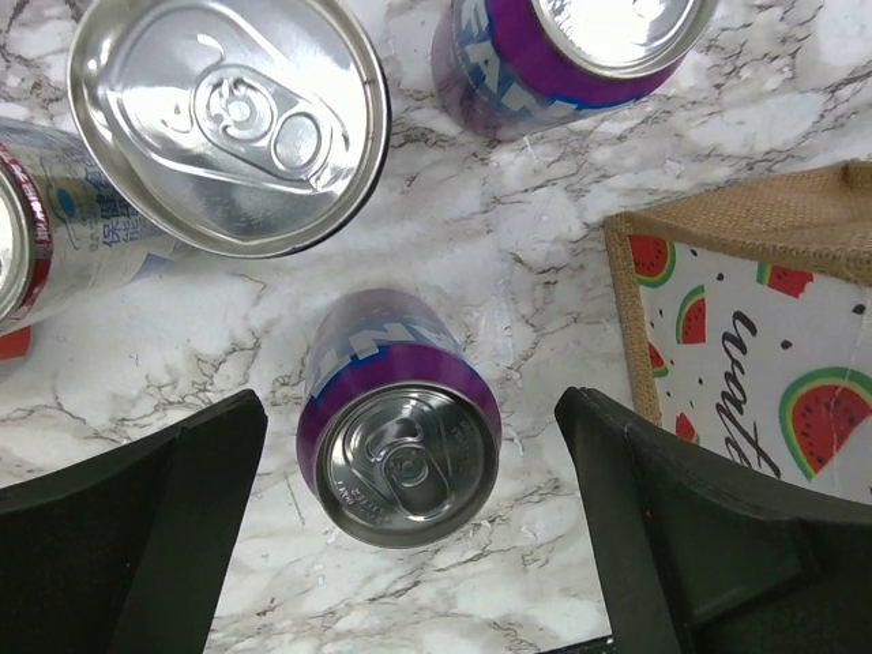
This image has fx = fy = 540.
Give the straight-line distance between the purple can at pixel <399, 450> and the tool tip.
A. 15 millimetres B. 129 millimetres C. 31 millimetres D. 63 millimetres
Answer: A.
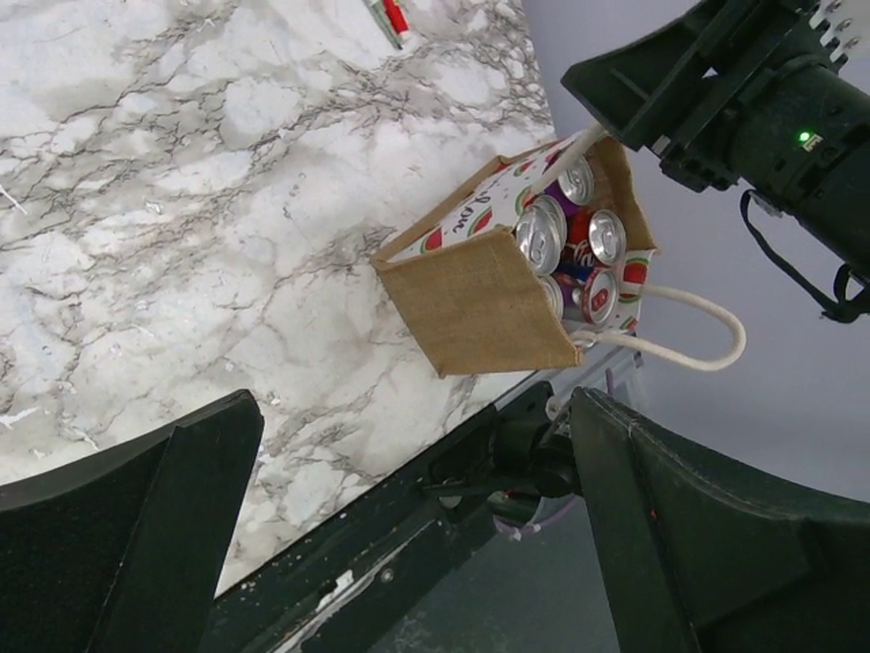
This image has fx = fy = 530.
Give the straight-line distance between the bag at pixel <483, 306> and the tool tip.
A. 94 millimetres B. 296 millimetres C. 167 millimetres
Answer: B.
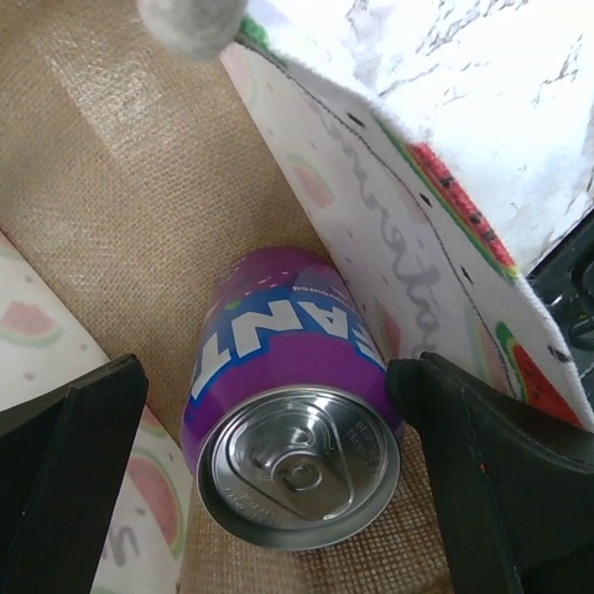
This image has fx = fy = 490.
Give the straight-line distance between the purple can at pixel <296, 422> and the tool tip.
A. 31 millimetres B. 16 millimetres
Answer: A.
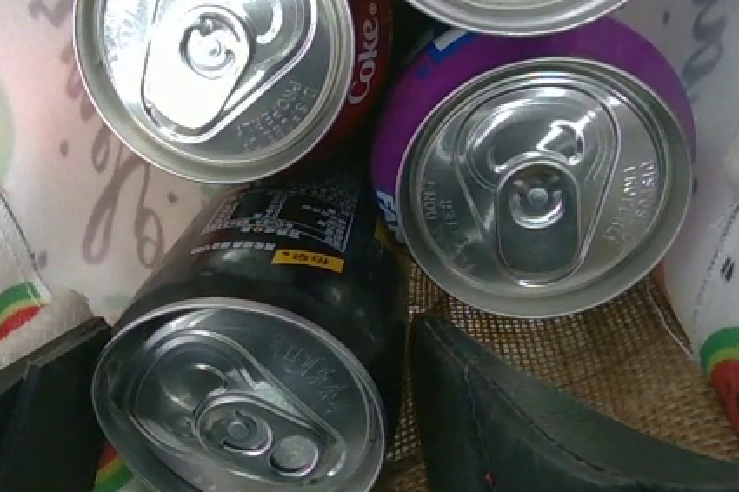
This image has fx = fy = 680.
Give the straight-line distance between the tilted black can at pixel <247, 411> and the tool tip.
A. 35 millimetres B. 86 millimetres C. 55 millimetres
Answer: A.
